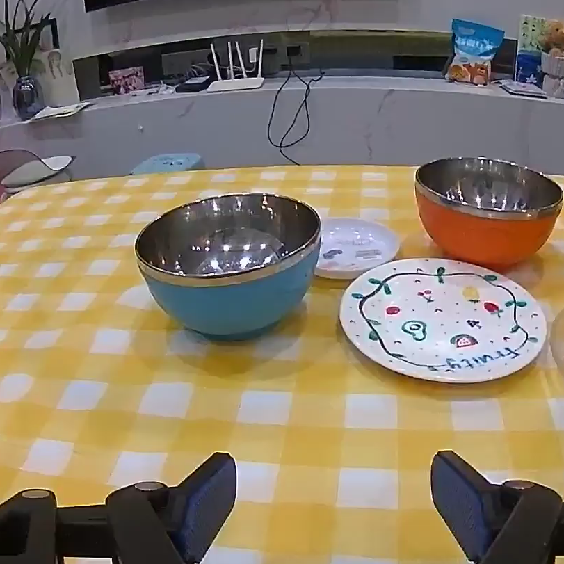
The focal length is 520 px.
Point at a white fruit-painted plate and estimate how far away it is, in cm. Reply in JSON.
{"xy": [443, 318], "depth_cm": 35.0}
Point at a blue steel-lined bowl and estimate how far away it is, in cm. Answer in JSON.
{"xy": [229, 275], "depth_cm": 28.6}
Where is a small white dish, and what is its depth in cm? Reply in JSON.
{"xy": [358, 244], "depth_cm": 44.3}
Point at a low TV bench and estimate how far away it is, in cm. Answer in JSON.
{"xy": [330, 119], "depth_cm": 160.6}
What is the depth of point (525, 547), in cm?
7.4
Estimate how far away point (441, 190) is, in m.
0.423
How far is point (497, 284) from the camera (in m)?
0.377
